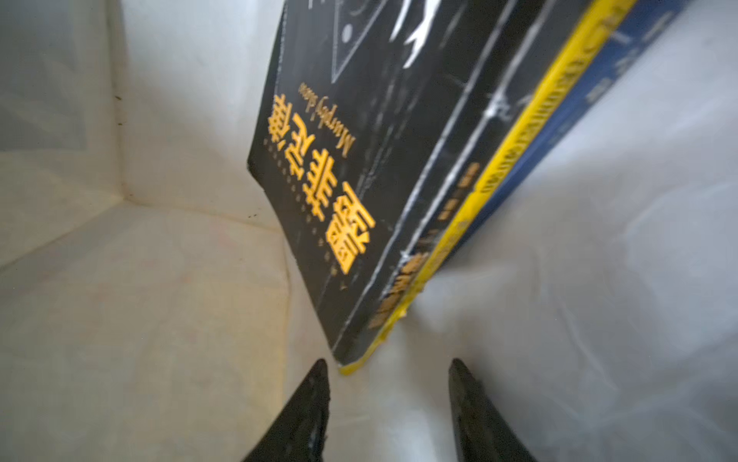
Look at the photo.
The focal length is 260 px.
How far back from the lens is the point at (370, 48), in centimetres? 8.7 centimetres.
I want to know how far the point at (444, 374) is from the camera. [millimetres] 108 millimetres.
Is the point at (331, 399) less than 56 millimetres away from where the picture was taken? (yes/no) No.
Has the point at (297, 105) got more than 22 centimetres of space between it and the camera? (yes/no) No.
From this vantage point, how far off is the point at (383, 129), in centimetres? 8.4 centimetres.
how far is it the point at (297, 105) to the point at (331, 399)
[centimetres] 14.1 centimetres.
